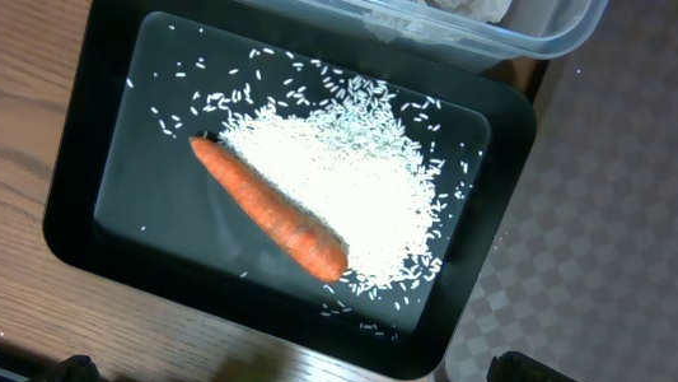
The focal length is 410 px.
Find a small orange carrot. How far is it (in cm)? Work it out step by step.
Location: (269, 228)
Opposite edges: (196, 136), (342, 271)
Apparent span = √((342 − 196)² + (271 − 136)²) = 199 px
Physical span ≈ 13.4 cm
Depth = focal length × physical span / apparent span = 410 × 13.4 / 199 = 27.6 cm
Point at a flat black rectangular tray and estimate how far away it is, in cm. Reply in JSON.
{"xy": [136, 191], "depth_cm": 29.9}
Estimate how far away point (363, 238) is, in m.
0.29
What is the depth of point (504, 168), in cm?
25.9
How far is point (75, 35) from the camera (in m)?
0.29
